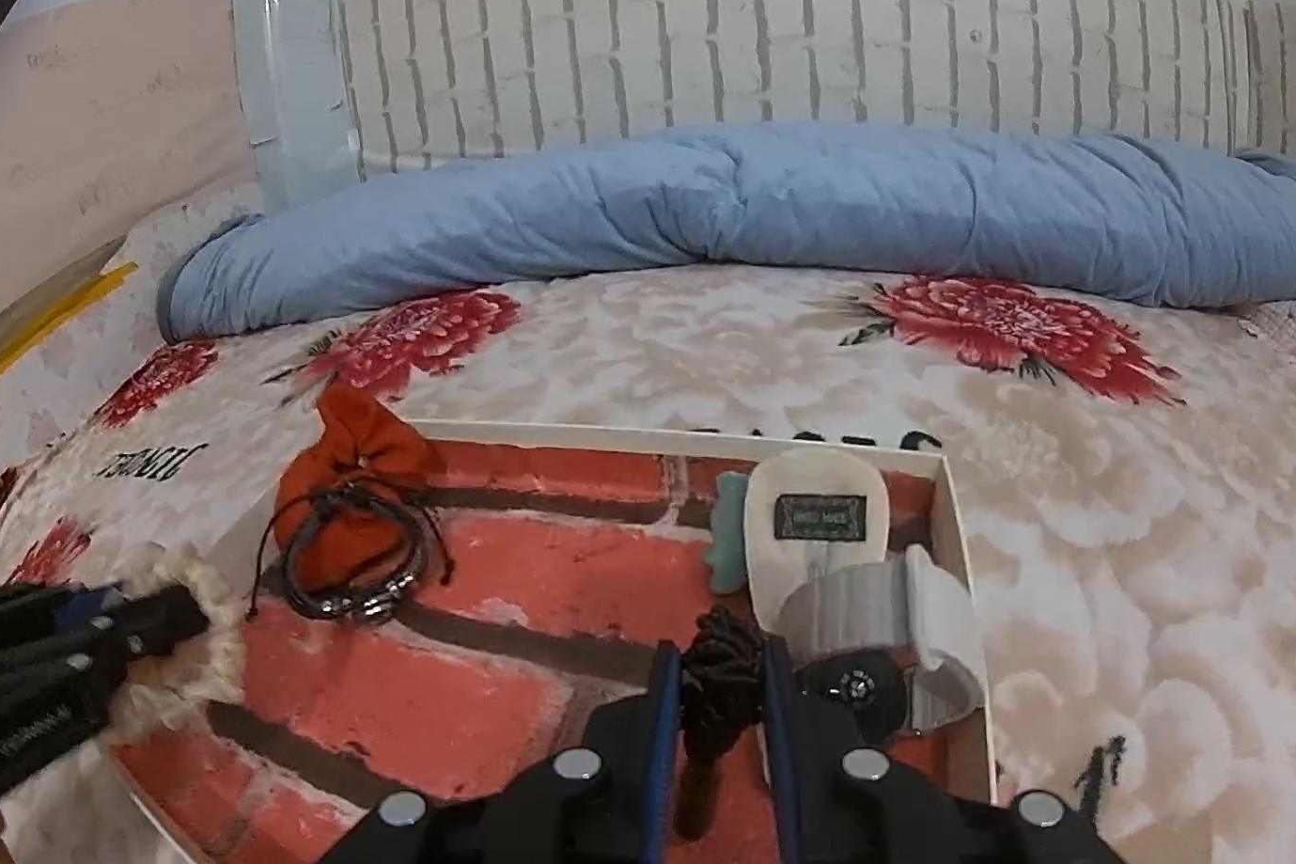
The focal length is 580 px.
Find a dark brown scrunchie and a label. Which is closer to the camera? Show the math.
Dark brown scrunchie: at (716, 667), depth ≈ 11.6 cm
Label: at (819, 516), depth ≈ 20.2 cm
Depths: 11.6 < 20.2
Closer to the camera: dark brown scrunchie
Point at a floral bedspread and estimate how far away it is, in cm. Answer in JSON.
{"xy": [1186, 638], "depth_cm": 17.6}
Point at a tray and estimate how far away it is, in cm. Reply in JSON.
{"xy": [960, 544], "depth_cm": 19.1}
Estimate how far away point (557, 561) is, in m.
0.24
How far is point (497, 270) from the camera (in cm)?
58.4
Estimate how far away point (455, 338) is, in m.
0.48
